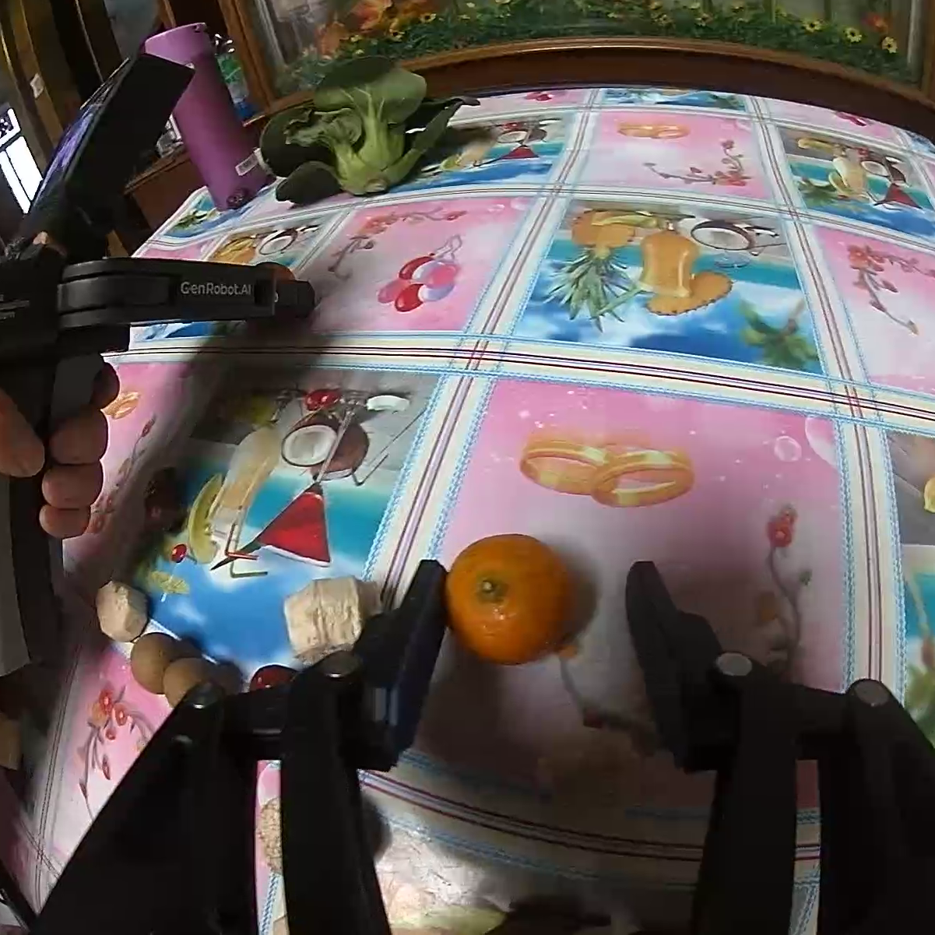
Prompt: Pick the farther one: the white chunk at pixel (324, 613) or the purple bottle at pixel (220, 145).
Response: The purple bottle.

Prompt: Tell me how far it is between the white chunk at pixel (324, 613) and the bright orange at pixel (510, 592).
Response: 0.049m.

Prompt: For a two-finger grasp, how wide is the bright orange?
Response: 0.028m.

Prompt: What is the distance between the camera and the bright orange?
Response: 0.100m.

